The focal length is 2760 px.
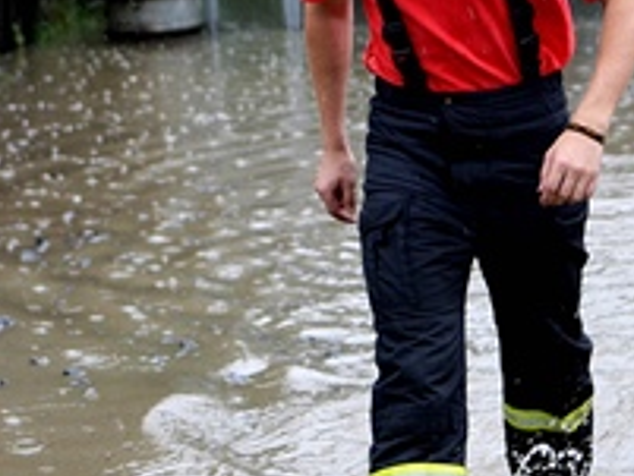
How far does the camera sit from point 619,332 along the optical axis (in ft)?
28.3

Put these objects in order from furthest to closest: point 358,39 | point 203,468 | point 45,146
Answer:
point 358,39
point 45,146
point 203,468

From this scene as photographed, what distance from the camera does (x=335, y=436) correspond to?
24.5 feet

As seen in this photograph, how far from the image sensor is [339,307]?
935 cm

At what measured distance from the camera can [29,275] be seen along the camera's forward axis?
33.8 feet

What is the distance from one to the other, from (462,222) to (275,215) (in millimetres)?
5681

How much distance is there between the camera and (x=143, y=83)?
17513 millimetres

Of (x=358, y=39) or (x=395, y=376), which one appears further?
(x=358, y=39)

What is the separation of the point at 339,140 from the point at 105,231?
17.4 feet

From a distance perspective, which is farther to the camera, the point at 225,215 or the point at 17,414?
the point at 225,215

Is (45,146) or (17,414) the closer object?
(17,414)

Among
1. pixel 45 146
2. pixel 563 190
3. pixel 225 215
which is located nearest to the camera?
pixel 563 190

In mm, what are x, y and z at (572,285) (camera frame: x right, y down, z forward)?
(559, 104, 6030)

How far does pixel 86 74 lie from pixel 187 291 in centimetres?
869

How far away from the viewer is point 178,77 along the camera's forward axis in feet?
58.5

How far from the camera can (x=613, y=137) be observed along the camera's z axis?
1368cm

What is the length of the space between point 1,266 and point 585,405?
15.2 ft

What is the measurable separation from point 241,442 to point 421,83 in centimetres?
201

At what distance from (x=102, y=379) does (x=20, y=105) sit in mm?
8098

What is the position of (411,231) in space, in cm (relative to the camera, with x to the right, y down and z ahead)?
(20, -1, 572)

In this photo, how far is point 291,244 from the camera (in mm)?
10721

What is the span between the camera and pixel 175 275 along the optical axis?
10.1 metres

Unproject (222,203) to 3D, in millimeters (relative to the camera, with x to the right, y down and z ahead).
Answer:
(-403, -149, 11881)
